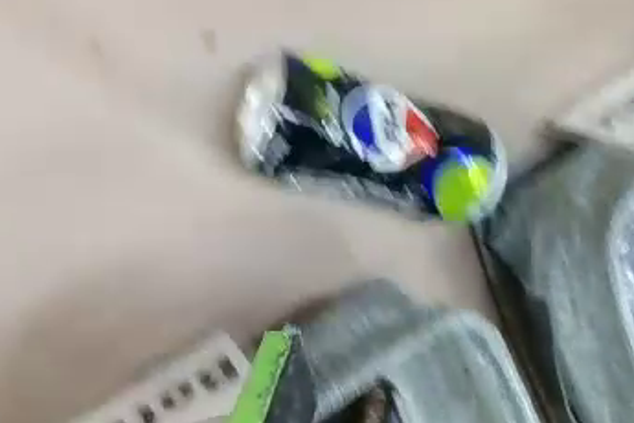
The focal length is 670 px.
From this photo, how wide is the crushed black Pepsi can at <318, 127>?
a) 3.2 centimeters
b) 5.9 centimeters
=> b
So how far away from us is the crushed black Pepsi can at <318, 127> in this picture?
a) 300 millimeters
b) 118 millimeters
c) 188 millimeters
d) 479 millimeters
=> a
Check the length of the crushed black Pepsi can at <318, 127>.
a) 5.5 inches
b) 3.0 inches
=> a
